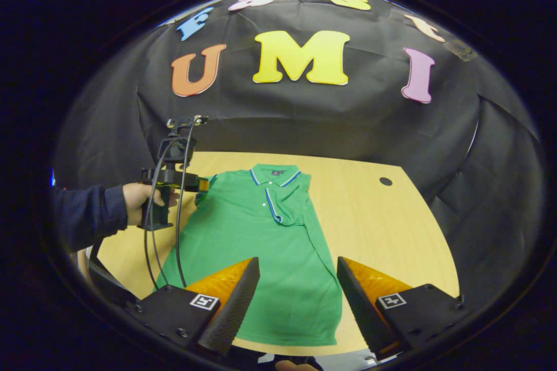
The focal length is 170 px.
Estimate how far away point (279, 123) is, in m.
0.60
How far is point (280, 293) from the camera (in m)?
0.26
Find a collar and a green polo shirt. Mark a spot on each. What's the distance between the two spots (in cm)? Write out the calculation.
Collar: pixel (285, 178), depth ≈ 56.2 cm
Green polo shirt: pixel (253, 219), depth ≈ 40.6 cm
Gap across the image ≈ 15.0 cm
Depth gap = 56.2 - 40.6 = 15.6 cm
Total distance = sqrt(gap across the image^2 + depth gap^2) = sqrt(15.0^2 + 15.6^2) = 21.6 cm
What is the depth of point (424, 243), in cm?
32.9
